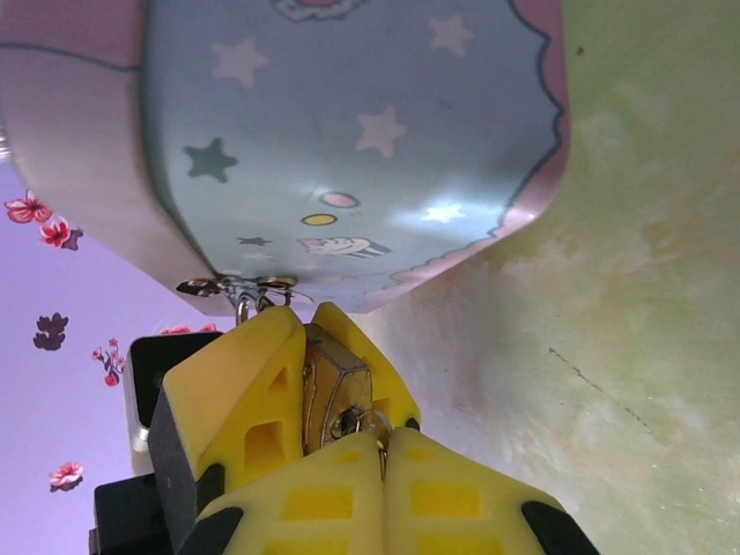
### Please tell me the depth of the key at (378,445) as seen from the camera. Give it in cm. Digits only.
8.3

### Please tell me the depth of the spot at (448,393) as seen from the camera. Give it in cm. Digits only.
25.5

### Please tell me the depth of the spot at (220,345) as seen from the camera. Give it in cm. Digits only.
11.1

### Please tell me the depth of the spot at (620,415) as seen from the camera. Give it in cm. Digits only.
12.4

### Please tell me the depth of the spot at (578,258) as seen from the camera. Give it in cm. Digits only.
12.4

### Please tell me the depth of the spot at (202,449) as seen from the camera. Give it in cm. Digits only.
9.1

